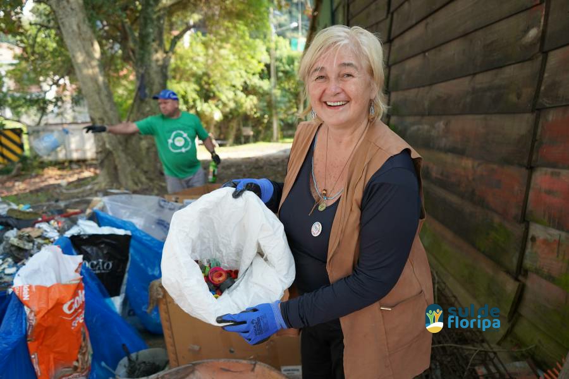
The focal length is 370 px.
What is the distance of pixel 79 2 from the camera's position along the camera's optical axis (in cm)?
566

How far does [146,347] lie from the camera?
8.43 ft

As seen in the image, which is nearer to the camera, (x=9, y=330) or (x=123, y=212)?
(x=9, y=330)

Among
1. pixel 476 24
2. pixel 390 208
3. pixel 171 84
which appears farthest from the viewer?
pixel 171 84

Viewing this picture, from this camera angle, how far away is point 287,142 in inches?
680

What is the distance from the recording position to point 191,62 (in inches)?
565

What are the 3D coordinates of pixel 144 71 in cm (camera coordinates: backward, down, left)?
(-784, -253, 299)

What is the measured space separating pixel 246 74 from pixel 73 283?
15614mm

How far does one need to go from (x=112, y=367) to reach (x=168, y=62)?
24.6ft

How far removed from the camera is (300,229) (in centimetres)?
146

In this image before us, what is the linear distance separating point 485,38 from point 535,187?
909 mm

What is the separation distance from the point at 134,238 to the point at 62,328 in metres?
1.07

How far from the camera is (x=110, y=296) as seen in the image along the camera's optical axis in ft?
8.85

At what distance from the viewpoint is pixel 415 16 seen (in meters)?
2.93

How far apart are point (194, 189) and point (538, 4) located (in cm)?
316

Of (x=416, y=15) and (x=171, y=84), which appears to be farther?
(x=171, y=84)

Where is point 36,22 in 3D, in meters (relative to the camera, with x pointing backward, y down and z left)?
(-7.50, -3.42, 5.07)

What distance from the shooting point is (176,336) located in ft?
7.19

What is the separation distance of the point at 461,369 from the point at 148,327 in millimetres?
2320

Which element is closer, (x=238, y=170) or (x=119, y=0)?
(x=119, y=0)

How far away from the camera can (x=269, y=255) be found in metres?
1.43

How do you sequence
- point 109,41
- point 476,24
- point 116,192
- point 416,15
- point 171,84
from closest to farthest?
point 476,24 → point 416,15 → point 116,192 → point 109,41 → point 171,84

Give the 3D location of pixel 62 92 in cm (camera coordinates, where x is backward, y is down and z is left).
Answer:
(-928, -245, 562)
